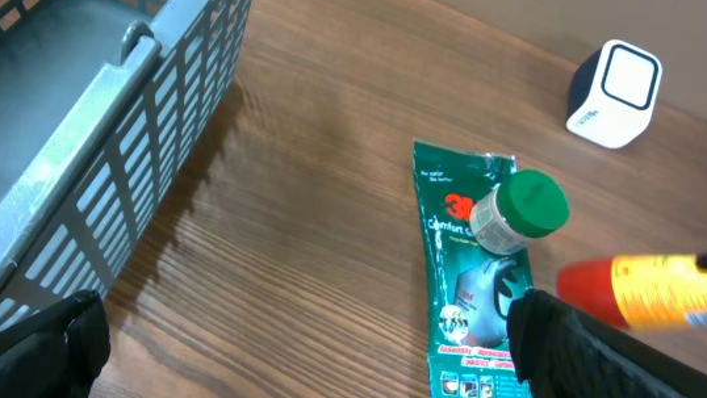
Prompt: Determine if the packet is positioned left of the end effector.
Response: No.

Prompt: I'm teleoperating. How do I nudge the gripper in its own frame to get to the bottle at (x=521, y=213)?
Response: Right 19.8 cm, down 15.2 cm, forward 27.5 cm.

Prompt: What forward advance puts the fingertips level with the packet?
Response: 27.9 cm.

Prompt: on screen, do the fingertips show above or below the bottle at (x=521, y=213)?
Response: Below.

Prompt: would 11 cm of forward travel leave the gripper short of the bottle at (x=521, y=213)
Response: Yes.

